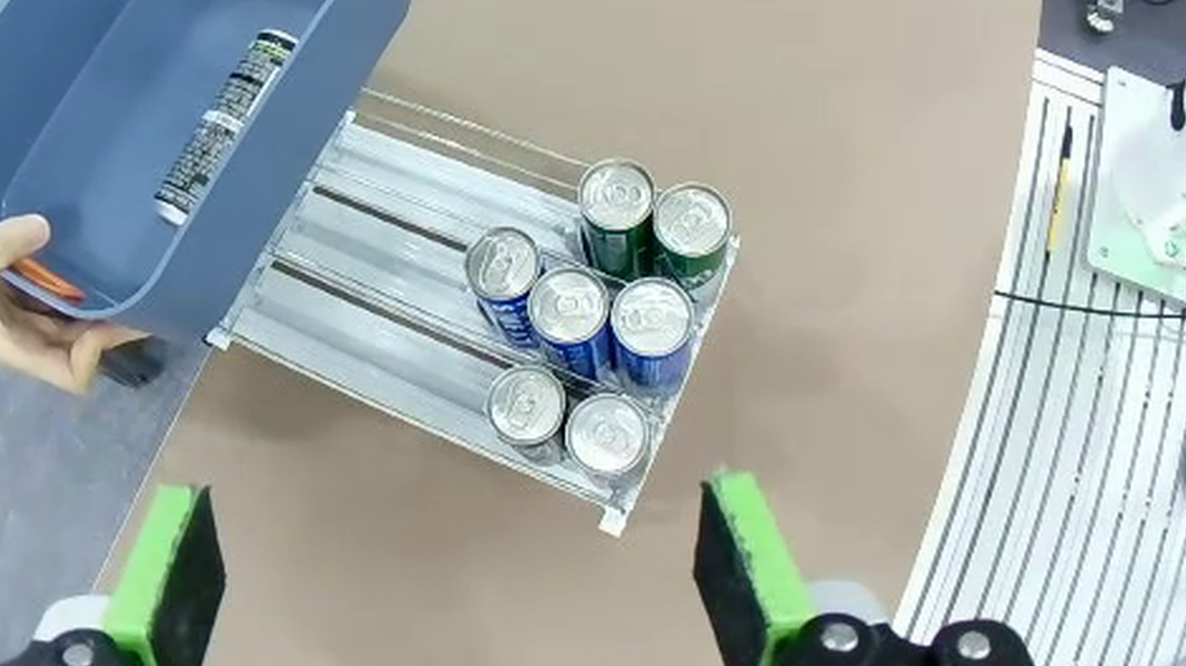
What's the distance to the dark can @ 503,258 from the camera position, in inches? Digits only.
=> 23.4
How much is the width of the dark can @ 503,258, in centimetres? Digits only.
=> 4.1
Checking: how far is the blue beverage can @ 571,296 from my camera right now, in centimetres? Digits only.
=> 57.3
